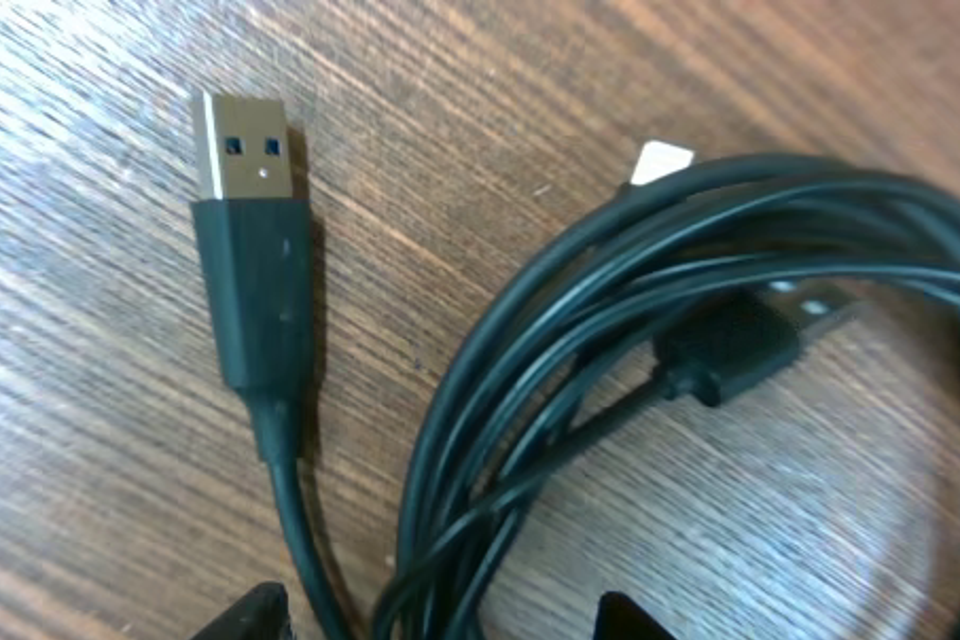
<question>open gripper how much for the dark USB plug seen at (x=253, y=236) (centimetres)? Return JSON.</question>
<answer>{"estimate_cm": 1.4}</answer>
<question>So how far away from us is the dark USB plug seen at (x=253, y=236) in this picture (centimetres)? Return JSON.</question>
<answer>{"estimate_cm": 8.9}</answer>
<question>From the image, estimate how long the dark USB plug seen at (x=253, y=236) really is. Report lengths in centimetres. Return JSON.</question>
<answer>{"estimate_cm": 4.9}</answer>
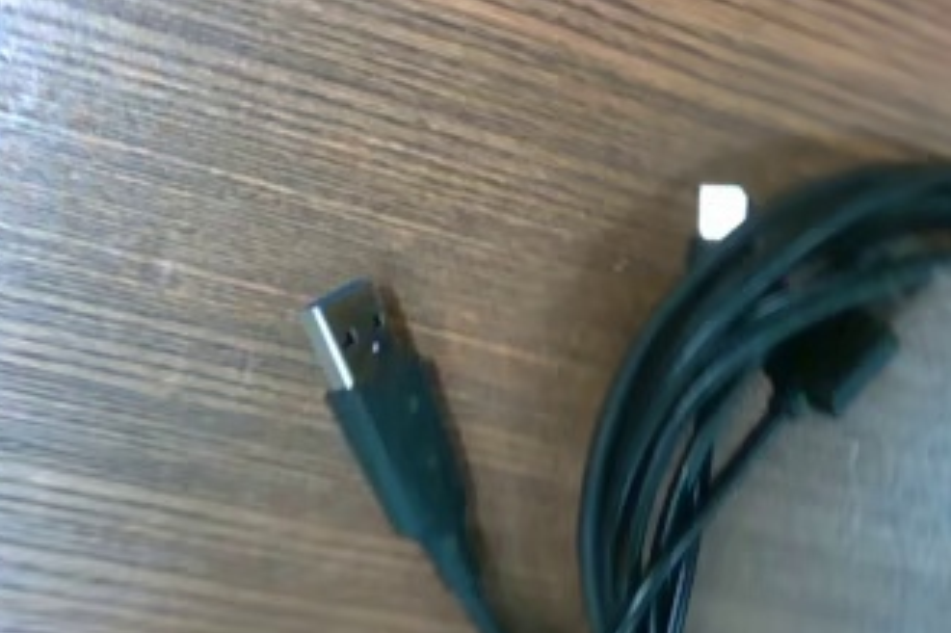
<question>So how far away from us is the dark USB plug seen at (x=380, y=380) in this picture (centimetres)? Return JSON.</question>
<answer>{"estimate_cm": 13.6}</answer>
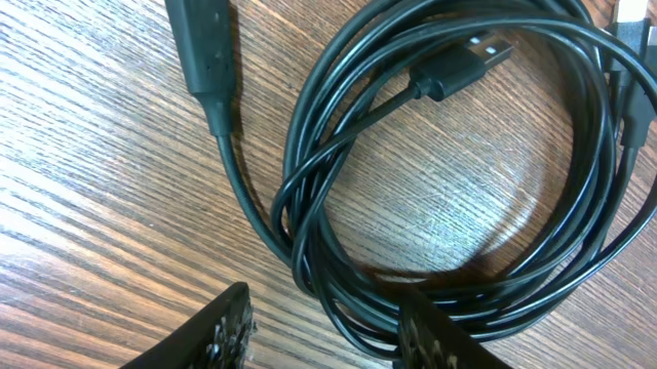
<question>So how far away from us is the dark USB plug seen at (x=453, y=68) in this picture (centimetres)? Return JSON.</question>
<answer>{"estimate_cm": 9.3}</answer>
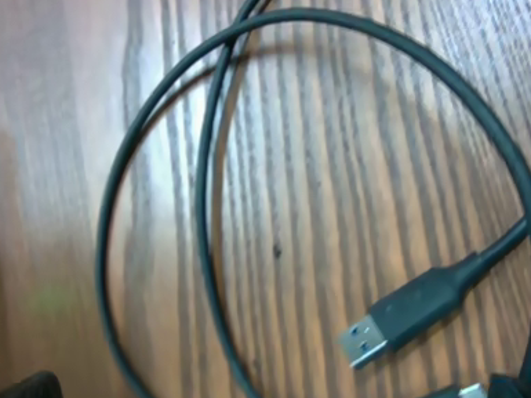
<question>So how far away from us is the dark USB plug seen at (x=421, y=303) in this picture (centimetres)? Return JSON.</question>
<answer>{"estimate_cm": 12.9}</answer>
